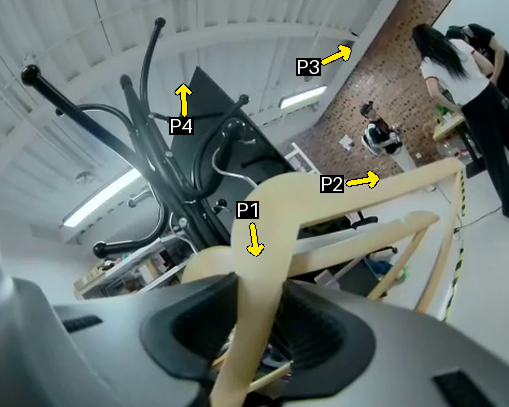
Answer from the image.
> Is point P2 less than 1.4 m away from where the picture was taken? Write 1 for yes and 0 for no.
0
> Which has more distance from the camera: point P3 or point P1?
Point P3
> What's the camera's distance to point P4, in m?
About 1.47 m
